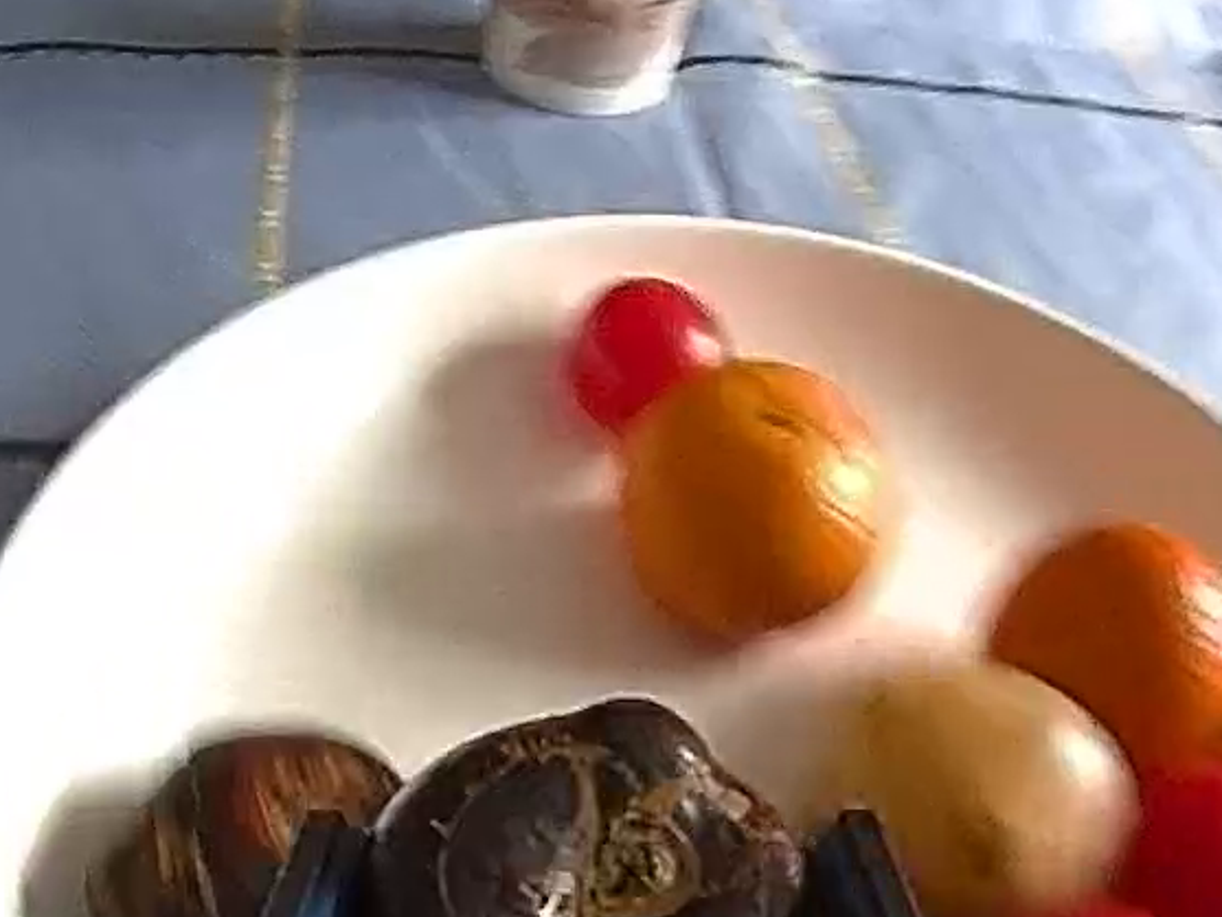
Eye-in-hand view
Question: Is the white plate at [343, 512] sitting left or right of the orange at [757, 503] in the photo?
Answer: left

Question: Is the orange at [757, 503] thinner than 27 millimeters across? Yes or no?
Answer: no

